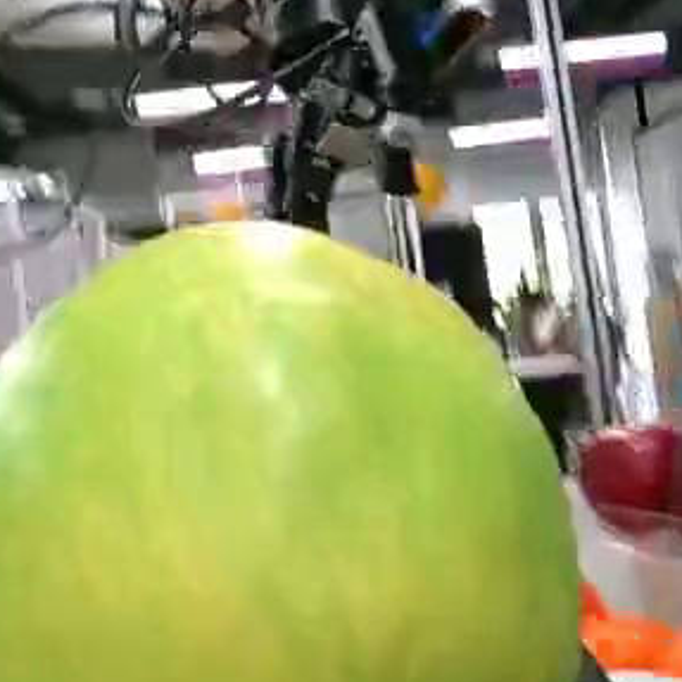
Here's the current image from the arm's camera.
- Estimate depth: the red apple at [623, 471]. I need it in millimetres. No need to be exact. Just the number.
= 606
